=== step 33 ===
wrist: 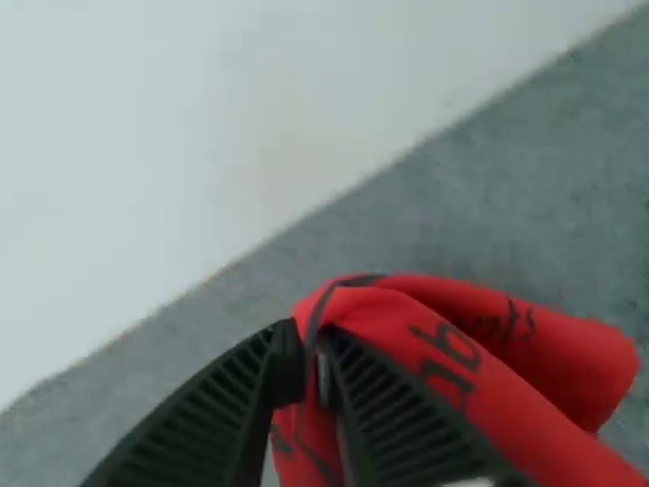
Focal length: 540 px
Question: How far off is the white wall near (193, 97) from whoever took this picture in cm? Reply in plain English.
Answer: Maybe 41.5 cm.

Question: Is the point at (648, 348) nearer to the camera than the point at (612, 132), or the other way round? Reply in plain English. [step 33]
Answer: The closer one is the point at (648, 348).

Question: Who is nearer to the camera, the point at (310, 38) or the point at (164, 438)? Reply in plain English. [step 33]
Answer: Looks like the point at (164, 438).

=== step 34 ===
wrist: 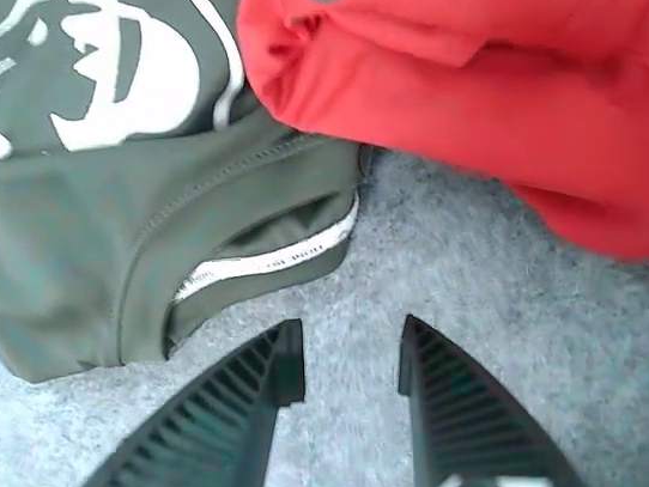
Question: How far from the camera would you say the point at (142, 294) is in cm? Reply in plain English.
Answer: 20.3 cm.

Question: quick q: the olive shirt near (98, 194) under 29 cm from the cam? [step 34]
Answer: yes

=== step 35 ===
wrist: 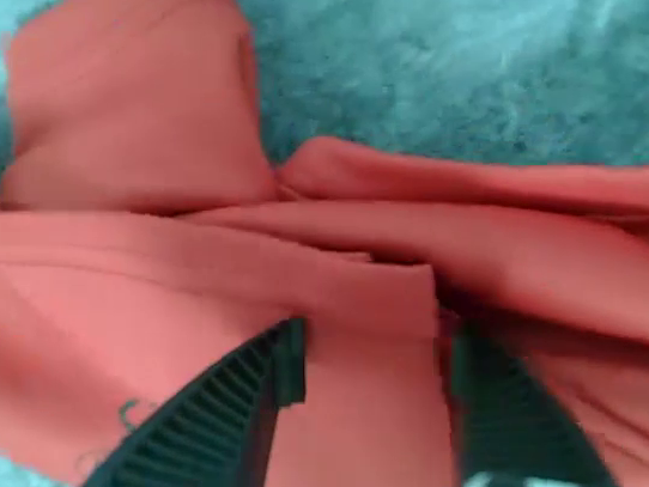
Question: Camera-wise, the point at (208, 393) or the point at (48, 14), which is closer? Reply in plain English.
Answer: Going with the point at (208, 393).

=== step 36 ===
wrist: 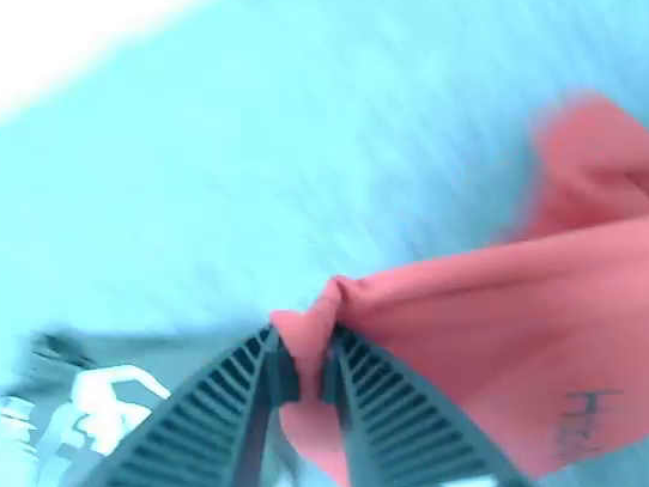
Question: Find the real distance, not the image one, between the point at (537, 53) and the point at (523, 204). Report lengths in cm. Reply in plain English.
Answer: 10.5 cm or so.

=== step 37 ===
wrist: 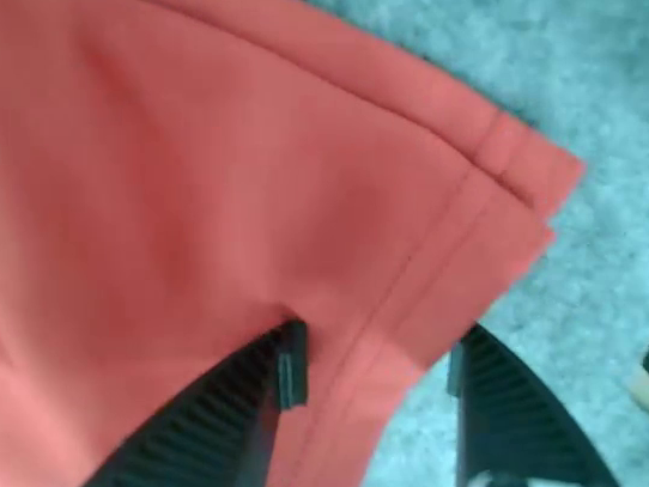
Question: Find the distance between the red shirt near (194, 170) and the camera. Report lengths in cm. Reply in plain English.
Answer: It's 9.8 cm away.

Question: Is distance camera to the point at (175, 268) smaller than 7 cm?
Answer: no

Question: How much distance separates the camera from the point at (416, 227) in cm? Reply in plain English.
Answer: Estimated at 10.1 cm.

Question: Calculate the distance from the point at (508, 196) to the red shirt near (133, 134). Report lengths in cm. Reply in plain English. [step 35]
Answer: Somewhere around 9.2 cm.

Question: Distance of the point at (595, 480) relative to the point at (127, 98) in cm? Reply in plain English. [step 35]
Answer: My estimate is 12.7 cm.

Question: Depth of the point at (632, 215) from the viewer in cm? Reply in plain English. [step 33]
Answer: 43.0 cm or so.

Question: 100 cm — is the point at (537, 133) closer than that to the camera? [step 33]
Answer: yes

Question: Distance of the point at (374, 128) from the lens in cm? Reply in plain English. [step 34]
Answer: 17.1 cm from the camera.

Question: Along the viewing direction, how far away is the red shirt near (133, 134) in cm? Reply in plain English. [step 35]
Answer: Approximately 13.6 cm.

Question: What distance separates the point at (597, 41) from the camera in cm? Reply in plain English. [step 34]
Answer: Roughly 15.9 cm from the viewpoint.

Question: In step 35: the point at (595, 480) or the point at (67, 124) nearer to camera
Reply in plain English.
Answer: The point at (595, 480), it seems.

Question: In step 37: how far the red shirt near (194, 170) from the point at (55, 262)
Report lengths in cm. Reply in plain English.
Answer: Looks like 3.3 cm.

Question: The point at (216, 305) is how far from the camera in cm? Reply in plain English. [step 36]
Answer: About 36.5 cm.

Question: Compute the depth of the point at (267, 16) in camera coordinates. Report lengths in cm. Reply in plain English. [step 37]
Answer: Roughly 8.5 cm from the viewpoint.

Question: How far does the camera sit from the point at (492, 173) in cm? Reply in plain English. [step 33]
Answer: About 49.1 cm.

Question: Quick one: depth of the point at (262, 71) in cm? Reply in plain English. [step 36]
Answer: It's roughly 40.8 cm from the lens.

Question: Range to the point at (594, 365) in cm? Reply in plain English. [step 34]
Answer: Looks like 20.7 cm.

